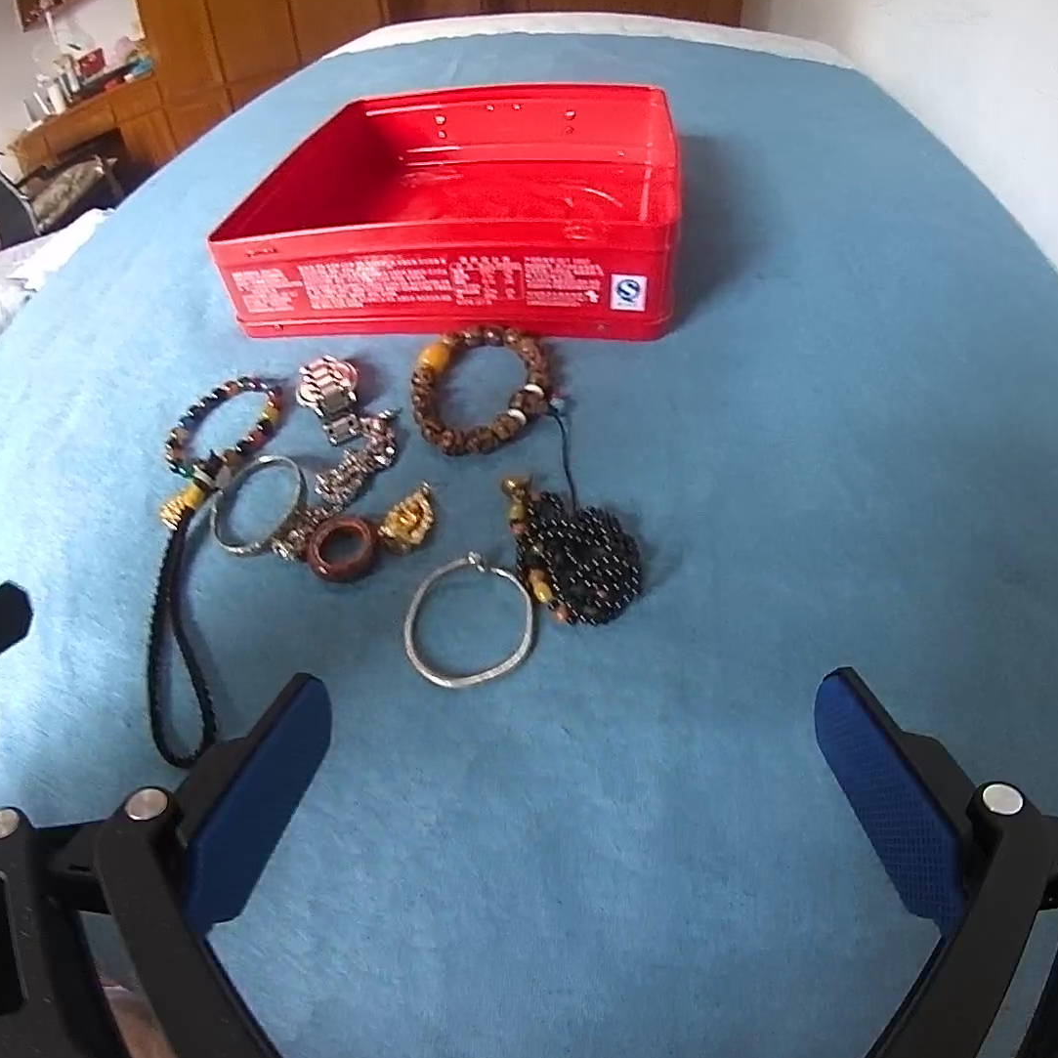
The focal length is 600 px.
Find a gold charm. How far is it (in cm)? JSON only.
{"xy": [406, 523], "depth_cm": 22.4}
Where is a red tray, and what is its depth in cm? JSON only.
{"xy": [526, 205], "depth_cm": 37.4}
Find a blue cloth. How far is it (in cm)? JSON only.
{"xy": [602, 876], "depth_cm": 15.4}
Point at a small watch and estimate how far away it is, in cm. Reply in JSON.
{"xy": [325, 386], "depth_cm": 25.7}
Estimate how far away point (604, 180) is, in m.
0.40
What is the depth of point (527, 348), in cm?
27.3
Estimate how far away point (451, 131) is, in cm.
39.9
